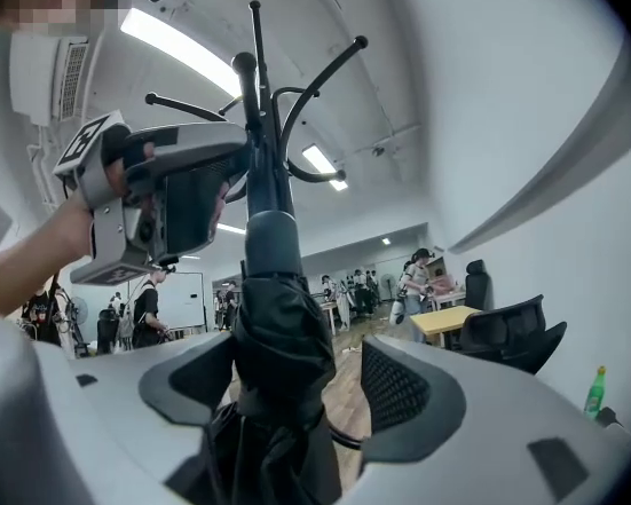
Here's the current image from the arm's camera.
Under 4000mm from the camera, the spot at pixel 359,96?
Yes
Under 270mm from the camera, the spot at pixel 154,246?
Yes
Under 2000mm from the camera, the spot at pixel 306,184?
No
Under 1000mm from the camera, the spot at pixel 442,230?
No
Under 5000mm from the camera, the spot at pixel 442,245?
Yes
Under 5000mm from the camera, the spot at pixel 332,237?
Yes
